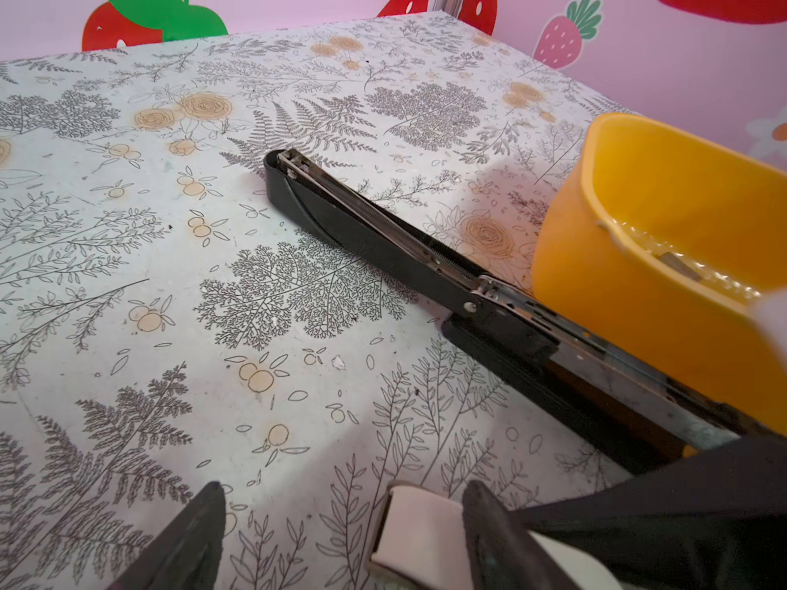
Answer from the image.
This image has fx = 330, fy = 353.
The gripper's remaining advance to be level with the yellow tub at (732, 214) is 0.164 m.
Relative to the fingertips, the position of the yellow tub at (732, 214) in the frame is higher.
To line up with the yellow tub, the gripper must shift right.
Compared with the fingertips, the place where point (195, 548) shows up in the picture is lower.
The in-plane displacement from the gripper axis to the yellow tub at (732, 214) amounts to 0.265 m to the right and 0.041 m up.
